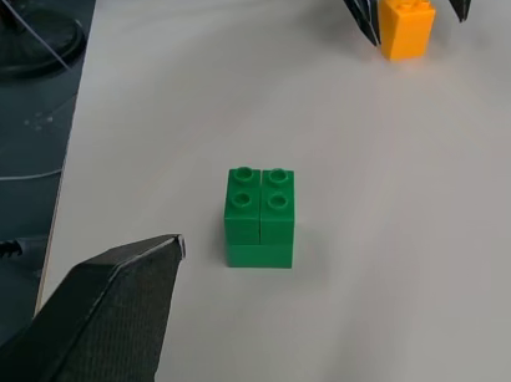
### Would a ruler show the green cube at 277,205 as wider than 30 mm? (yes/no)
No.

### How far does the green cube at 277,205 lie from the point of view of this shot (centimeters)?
The green cube at 277,205 appears at a camera distance of 20.6 cm.

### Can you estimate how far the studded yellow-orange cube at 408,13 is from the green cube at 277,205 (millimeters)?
A string stretched from the green cube at 277,205 to the studded yellow-orange cube at 408,13 would measure 193 mm.

